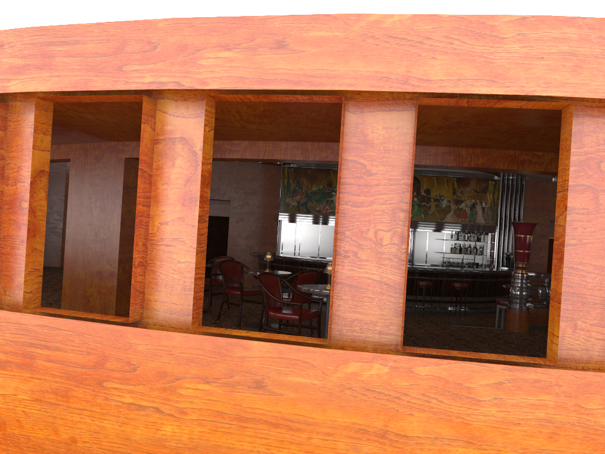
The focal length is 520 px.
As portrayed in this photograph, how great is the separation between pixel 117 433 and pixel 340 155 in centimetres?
218

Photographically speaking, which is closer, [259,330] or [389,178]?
[389,178]

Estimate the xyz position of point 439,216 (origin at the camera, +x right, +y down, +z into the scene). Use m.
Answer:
(3.93, -0.51, 15.03)

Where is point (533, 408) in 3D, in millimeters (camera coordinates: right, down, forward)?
(1243, 936, 2822)

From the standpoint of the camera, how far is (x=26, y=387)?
344 centimetres

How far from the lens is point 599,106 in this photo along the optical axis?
9.89 feet

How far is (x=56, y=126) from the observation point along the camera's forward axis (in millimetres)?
5785

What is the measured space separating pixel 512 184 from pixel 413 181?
275cm

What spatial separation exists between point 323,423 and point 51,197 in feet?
40.8

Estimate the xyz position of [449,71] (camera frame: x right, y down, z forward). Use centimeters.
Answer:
(81, -90, 289)

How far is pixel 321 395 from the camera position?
297 centimetres

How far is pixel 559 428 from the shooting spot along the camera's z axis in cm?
282

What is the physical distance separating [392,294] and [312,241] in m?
12.2

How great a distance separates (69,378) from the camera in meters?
3.35

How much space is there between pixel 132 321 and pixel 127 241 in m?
3.56

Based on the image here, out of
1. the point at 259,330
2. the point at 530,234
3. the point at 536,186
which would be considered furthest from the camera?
the point at 536,186

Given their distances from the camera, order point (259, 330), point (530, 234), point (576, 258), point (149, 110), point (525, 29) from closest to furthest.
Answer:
point (525, 29) < point (576, 258) < point (149, 110) < point (259, 330) < point (530, 234)

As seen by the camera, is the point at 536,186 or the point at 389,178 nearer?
the point at 389,178

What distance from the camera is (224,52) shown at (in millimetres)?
3108

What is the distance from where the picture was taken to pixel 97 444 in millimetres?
3280

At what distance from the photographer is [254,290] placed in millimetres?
6966

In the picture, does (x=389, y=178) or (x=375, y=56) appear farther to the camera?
(x=389, y=178)

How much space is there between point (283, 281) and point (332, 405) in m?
2.81
